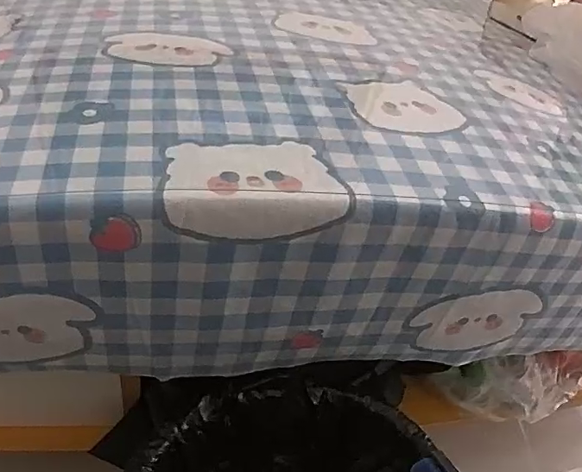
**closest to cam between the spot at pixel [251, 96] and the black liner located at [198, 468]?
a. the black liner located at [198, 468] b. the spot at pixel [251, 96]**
b. the spot at pixel [251, 96]

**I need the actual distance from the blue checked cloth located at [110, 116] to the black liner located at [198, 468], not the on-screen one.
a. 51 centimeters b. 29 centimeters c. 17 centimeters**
b. 29 centimeters

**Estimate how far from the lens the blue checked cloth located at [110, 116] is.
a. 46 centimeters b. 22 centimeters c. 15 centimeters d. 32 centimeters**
d. 32 centimeters

